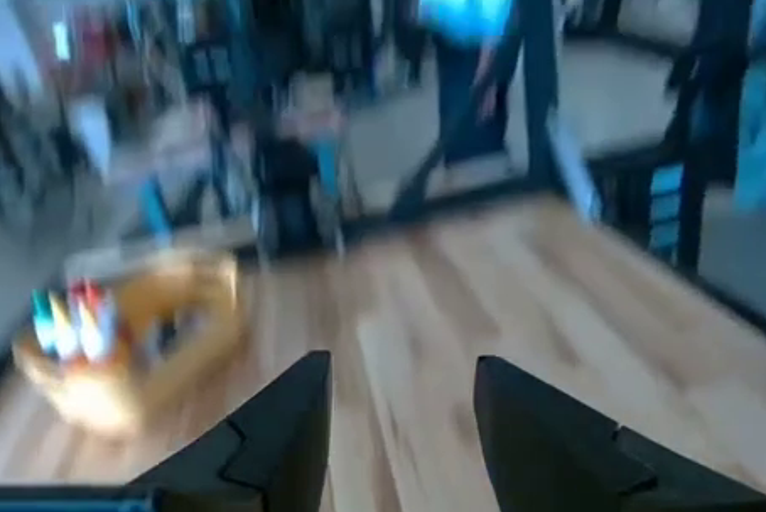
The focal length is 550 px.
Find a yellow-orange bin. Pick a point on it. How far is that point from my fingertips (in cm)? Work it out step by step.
Where the fingertips would meet: at (415, 382), depth ≈ 11.0 cm
Yellow-orange bin: at (108, 392), depth ≈ 46.7 cm
Ahead = object depth − fingertip depth = 46.7 − 11.0 = 35.7 cm
Right of the fingertips ≈ -23.0 cm
Down from the fingertips ≈ 7.2 cm
Distance = √(ahead² + right² + down²) = √(35.7² + (-23.0)² + 7.2²) = 43.1 cm
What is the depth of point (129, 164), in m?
1.68
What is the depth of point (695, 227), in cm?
80.6
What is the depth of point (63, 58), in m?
3.75
